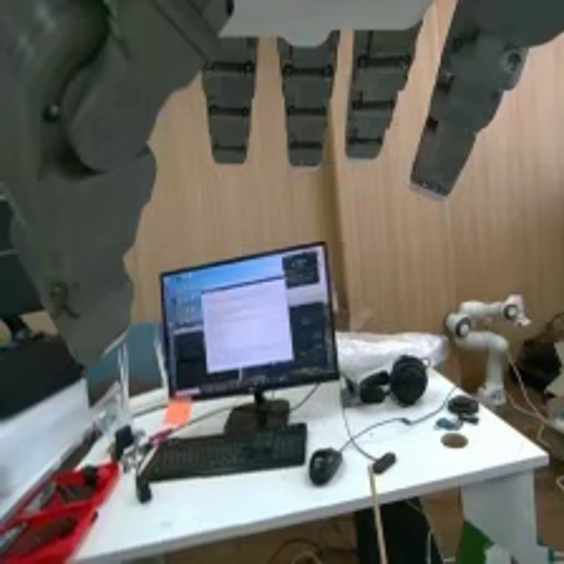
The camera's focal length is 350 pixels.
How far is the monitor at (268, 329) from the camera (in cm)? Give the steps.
True size ≈ 53.7 cm
Edge pixels: (164, 338), (332, 324)
Size in the image = sqrt((332 - 164)^2 + (338 - 324)^2) = 169 px
Depth = focal length * true size / size in the image = 350 * 53.7 / 169 = 111.2 cm
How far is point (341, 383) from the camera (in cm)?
124.0
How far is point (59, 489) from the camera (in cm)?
88.7
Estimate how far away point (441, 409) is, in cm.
96.8
